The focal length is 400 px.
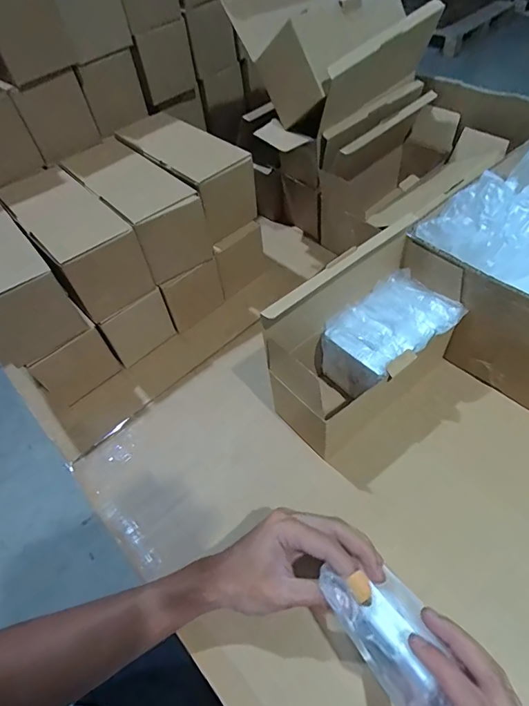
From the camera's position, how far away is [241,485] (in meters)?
0.47

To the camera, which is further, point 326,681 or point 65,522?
point 65,522

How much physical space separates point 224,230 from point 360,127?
0.813 feet

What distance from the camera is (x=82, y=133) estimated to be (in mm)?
726

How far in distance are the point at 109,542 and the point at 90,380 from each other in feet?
2.72

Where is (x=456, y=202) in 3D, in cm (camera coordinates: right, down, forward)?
(22.6, -17.6, 47.2)

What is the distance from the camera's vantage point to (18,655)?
0.33m

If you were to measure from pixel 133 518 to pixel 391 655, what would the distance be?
290 millimetres

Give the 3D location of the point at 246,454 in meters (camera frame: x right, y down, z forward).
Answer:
(-0.021, 0.123, 0.492)

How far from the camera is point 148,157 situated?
568 millimetres

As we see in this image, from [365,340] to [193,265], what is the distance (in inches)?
10.46

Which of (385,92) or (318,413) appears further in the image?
(385,92)

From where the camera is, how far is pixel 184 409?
0.53 meters

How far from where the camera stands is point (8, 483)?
4.348ft

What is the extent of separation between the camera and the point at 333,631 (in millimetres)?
367

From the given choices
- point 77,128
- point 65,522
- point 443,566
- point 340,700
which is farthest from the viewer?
point 65,522

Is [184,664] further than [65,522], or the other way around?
[65,522]

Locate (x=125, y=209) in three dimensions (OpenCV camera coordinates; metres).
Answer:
(-0.193, -0.198, 0.557)

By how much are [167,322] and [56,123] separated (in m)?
0.39

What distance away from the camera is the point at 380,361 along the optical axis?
0.43 metres

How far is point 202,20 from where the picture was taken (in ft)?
2.17

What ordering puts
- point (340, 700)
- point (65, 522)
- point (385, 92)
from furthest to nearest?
point (65, 522) > point (385, 92) > point (340, 700)

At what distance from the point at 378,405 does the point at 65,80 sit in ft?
1.99
